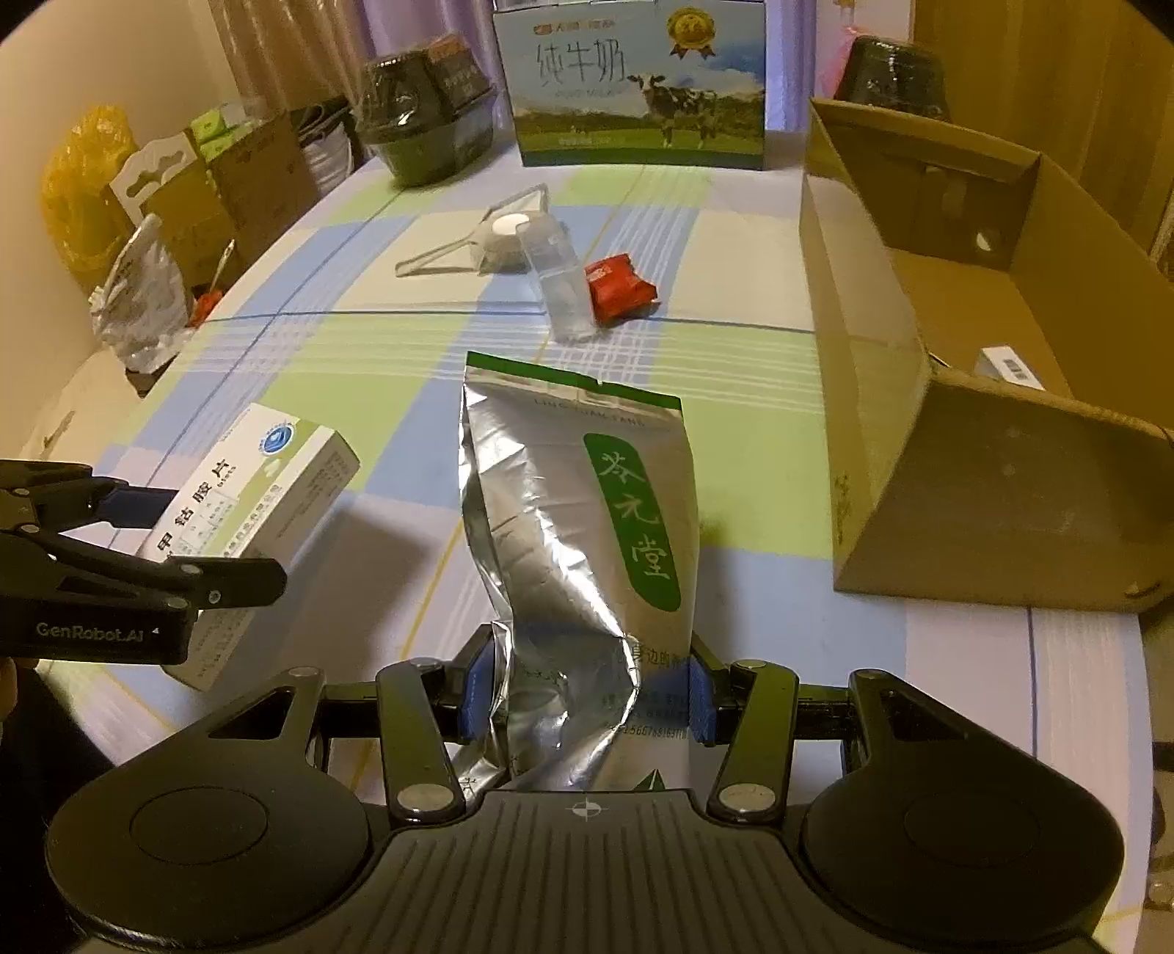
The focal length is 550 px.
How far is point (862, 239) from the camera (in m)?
0.188
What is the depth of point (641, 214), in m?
0.448
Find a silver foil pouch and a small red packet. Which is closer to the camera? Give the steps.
Silver foil pouch: at (577, 468), depth ≈ 13.2 cm
Small red packet: at (617, 289), depth ≈ 35.1 cm
Depths: 13.2 < 35.1
Closer to the camera: silver foil pouch
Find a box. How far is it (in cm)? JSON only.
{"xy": [947, 243], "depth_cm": 35.5}
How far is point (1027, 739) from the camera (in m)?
0.171
